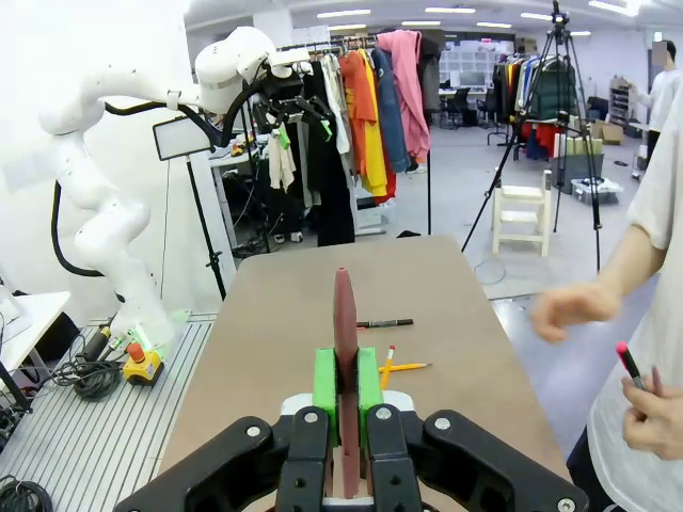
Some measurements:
What depth would a depth sensor at the camera report for the spot at (305, 277)? Give it in cm. Leave out the unit. 96.1
How much distance separates the camera from the spot at (512, 97)? Give it in cm. Leave out the unit. 464.6
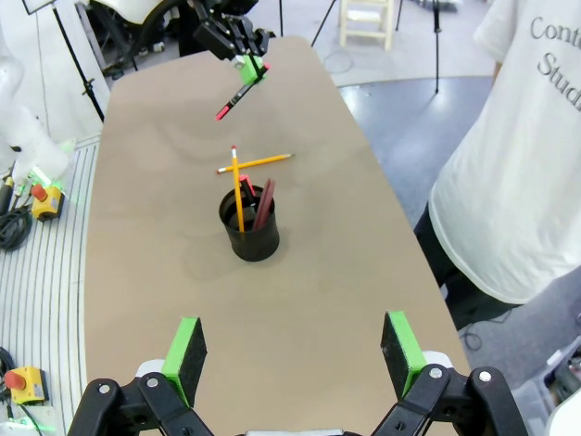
What depth would a depth sensor at the camera report for the loose pencil at pixel (256, 162)? Give it in cm. Leave out the unit. 65.5
How much distance separates the camera from the spot at (119, 404)? Give it in cm. Leave out the unit. 8.1
